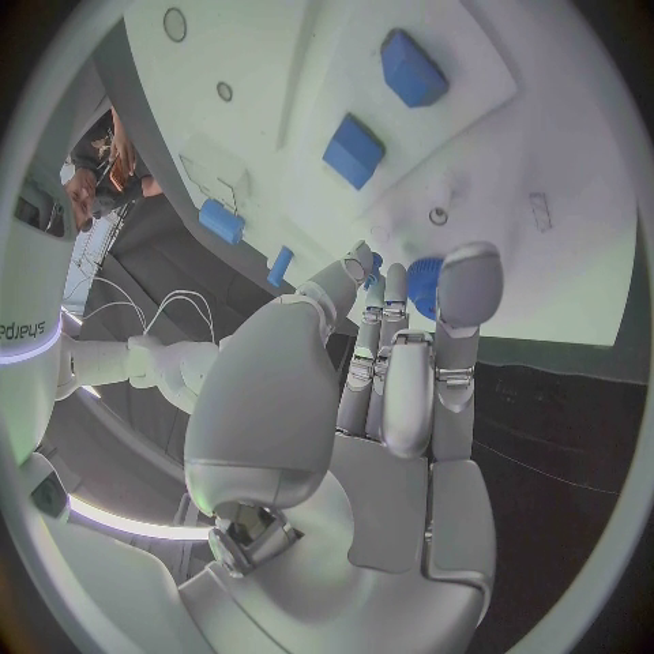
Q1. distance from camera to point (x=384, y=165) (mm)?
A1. about 76 mm

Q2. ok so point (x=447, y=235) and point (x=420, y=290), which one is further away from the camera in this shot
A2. point (x=420, y=290)

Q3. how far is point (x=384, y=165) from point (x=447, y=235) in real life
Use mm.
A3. about 51 mm

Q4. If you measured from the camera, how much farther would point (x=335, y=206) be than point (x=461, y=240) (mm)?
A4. about 33 mm

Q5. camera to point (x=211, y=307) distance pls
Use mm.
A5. about 1136 mm

